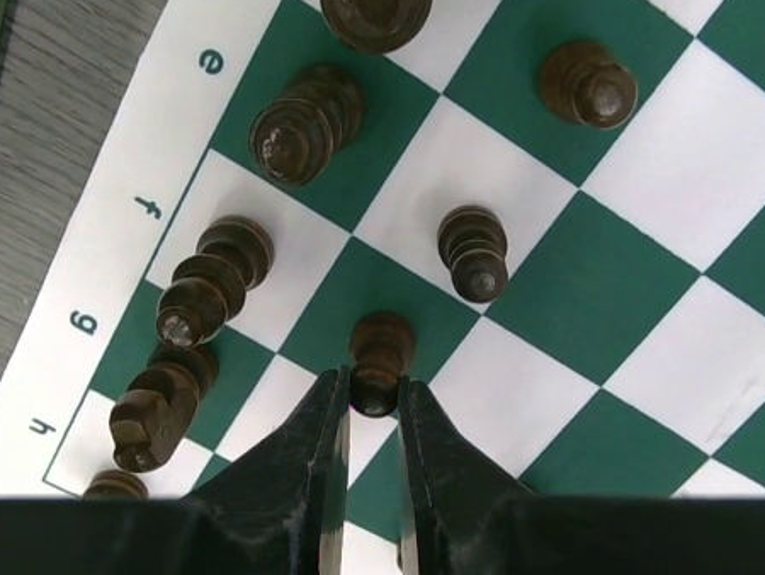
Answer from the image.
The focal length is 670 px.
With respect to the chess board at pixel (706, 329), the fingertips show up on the left side of the frame.
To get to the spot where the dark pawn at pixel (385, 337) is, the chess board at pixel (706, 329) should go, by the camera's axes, 7.7cm to the left, 0.2cm down and 0.7cm back.
